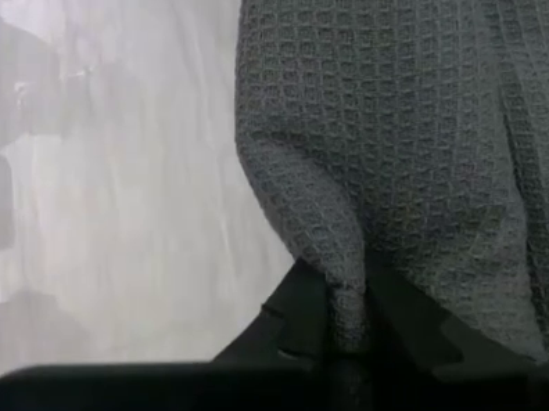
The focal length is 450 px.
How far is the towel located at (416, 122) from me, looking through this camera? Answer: 9.7 centimeters.
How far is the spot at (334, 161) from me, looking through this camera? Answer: 9.9 centimeters.
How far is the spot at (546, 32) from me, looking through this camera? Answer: 10.9 centimeters.
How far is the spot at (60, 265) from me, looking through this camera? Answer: 13.4 centimeters.
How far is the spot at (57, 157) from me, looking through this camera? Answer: 14.2 centimeters.
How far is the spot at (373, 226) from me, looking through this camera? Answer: 10.1 centimeters.
